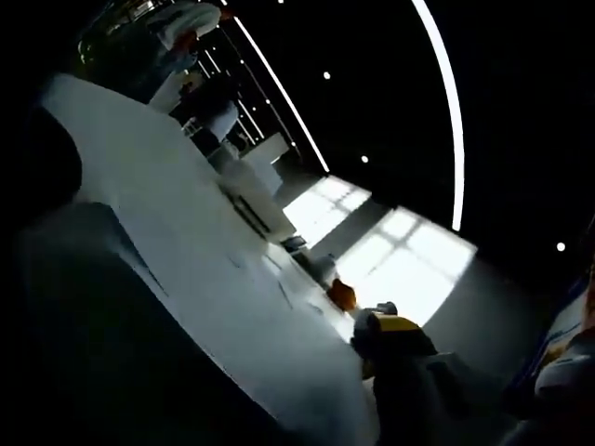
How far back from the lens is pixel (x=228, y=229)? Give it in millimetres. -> 409 millimetres
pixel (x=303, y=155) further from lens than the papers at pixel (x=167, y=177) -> yep
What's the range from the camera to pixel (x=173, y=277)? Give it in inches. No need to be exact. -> 5 inches
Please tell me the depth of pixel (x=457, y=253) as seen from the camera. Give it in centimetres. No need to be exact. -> 222 centimetres
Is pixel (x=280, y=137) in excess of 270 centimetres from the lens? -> yep
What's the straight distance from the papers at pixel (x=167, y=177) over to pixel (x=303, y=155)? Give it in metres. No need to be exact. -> 5.60 metres
